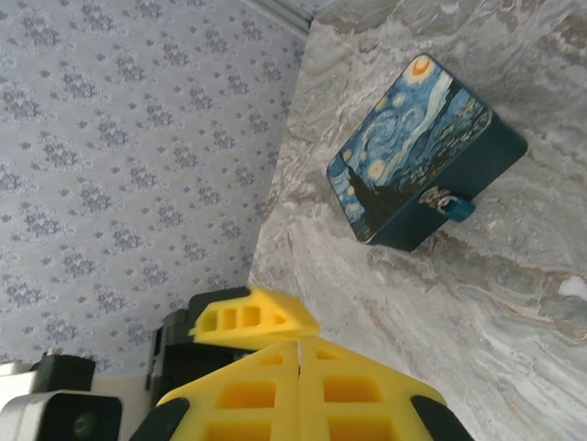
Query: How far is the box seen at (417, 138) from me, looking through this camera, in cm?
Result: 34.7cm.
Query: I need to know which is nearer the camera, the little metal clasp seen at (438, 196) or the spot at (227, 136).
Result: The little metal clasp seen at (438, 196).
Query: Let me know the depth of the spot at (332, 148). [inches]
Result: 22.9in.
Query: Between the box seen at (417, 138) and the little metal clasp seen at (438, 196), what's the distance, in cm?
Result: 6.0cm.
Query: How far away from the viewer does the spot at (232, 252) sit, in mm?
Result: 765mm.
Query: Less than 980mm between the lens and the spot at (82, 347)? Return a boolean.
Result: True
